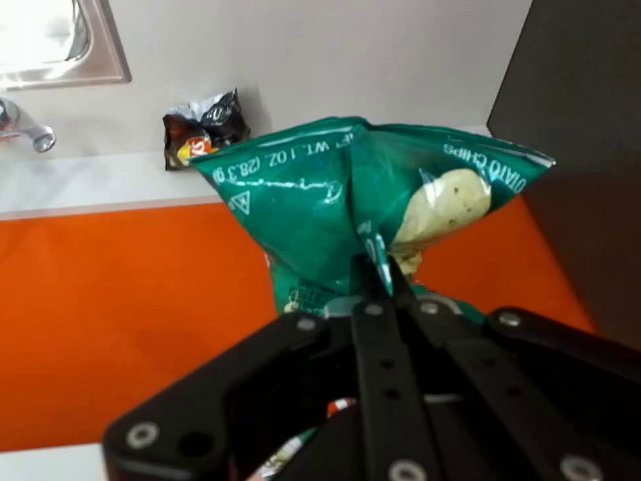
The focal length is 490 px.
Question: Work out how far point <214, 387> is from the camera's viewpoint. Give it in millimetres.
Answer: 97

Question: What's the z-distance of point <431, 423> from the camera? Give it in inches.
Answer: 3.5

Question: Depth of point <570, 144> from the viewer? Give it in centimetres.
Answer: 42.4

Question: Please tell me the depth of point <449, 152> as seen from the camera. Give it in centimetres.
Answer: 15.4

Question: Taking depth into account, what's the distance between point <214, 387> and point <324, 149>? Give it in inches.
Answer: 3.3

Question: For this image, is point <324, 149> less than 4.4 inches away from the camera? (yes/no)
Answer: no

